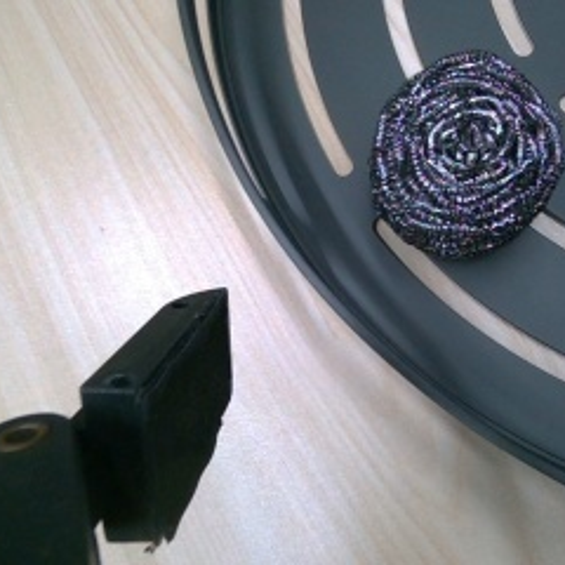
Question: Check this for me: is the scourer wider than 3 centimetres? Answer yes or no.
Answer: Yes.

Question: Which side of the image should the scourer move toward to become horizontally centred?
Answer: Left.

